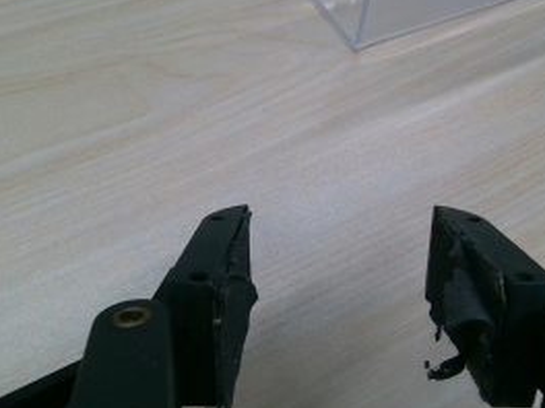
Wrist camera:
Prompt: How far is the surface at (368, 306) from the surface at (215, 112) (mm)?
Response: I'd say 86 mm.

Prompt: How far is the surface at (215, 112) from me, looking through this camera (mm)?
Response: 163 mm.

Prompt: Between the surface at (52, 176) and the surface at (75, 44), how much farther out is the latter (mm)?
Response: My estimate is 30 mm.

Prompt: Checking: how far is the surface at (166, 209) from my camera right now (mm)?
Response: Roughly 143 mm.

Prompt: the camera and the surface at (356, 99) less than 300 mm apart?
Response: yes

